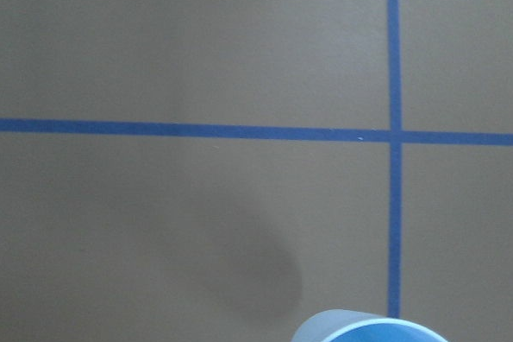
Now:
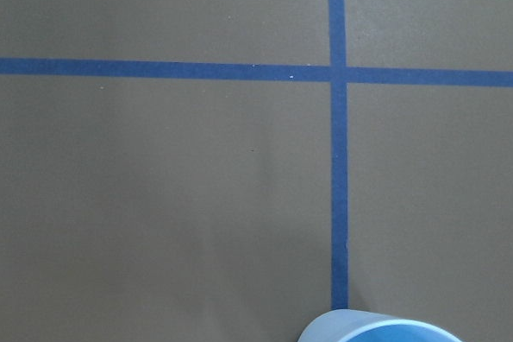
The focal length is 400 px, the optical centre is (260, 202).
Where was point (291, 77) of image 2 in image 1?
[360, 138]
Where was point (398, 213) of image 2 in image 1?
[438, 244]
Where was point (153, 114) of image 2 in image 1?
[256, 165]
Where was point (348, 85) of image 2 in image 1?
[403, 145]
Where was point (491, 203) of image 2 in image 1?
[505, 236]
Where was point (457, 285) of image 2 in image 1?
[479, 298]
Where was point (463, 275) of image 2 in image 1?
[484, 290]
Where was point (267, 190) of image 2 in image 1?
[341, 225]
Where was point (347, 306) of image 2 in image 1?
[399, 313]
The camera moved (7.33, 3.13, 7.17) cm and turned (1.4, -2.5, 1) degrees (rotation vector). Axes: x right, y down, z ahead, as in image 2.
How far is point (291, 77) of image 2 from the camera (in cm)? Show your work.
Match in image 1: (360, 138)
Lens distortion: small
With the camera's turn undone = (360, 138) rotated by (-1.4, 2.5, -1) degrees = (377, 145)
Parallax in x = 377 - 291 = 86 px
Pixels from centre = 377 - 260 = 117 px
Depth = (focal length * move right - pixels from centre * move ahead) / parallax = (400 * 7.33 - 117 * 7.17) / 86 = (2932 - 838.89) / 86 = 2093.11 / 86 = 24.3 cm
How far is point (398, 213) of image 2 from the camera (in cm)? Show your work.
Match in image 1: (438, 244)
Lens distortion: small
With the camera's turn undone = (438, 244) rotated by (-1.4, 2.5, -1) degrees = (461, 252)
Parallax in x = 461 - 398 = 63 px
Pixels from centre = 461 - 260 = 201 px
Depth = (focal length * move right - pixels from centre * move ahead) / parallax = (400 * 7.33 - 201 * 7.17) / 63 = (2932 - 1441.17) / 63 = 1490.83 / 63 = 23.7 cm
